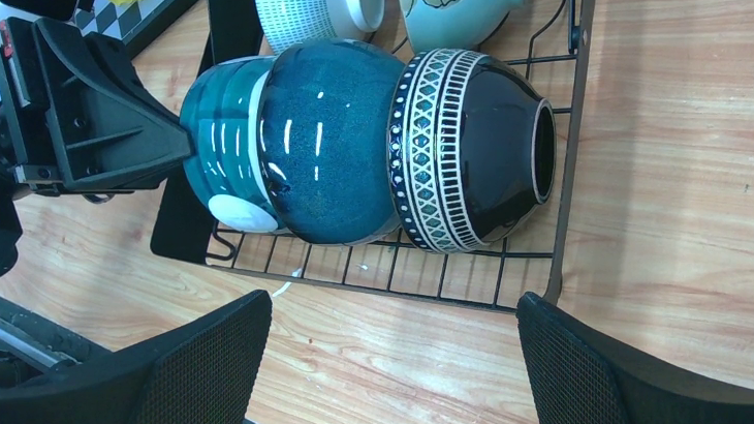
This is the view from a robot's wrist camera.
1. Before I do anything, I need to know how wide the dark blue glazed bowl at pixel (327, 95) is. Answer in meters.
Close to 0.061m.
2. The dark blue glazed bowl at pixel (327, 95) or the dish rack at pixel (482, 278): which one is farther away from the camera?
The dish rack is more distant.
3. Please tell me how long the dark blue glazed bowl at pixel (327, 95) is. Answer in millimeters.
That's around 103mm.
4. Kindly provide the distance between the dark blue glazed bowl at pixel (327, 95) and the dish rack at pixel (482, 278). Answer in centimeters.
Around 15.1cm, point to point.
